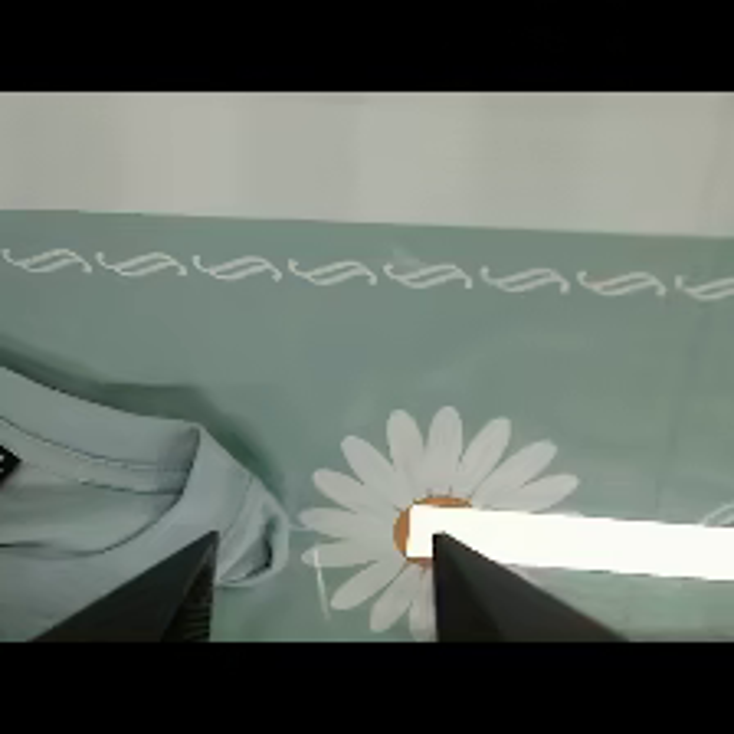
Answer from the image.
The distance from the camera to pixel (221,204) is 10.5 inches.
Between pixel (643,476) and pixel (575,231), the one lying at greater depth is pixel (643,476).
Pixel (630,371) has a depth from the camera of 11.4 inches.
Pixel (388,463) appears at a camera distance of 12.2 inches.
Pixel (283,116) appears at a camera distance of 10.0 inches.
